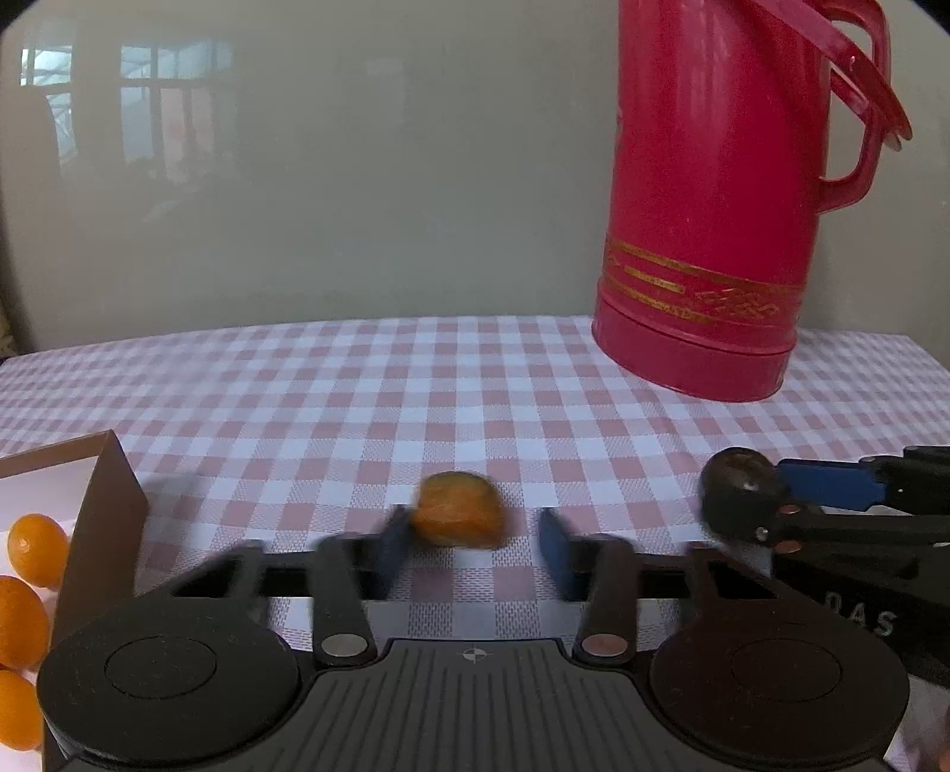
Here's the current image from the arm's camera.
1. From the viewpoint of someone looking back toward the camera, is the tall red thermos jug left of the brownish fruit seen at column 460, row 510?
Yes.
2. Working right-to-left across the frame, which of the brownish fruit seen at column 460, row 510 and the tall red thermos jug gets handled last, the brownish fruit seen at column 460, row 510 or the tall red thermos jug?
The brownish fruit.
